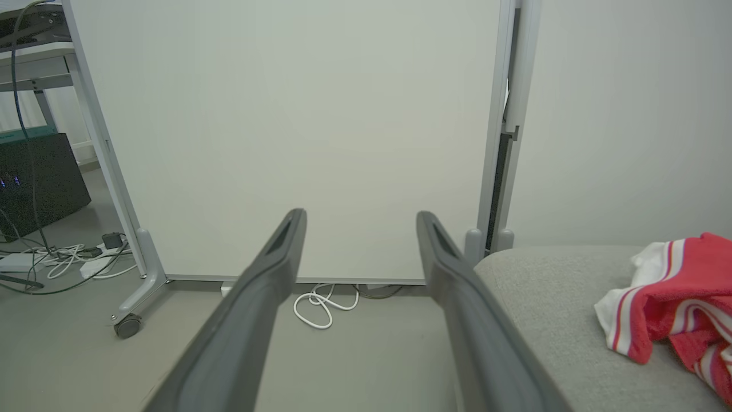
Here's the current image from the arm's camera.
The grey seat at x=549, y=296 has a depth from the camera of 0.34 m.
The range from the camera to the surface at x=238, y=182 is 0.74 m.
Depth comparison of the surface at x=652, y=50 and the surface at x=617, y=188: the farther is the surface at x=617, y=188.
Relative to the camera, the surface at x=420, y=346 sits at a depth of 0.70 m.
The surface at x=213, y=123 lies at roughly 0.68 m from the camera.
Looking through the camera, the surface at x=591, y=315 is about 0.29 m away.
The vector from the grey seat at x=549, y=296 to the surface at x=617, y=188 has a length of 0.52 m.
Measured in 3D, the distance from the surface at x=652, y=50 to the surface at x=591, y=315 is 0.60 m.
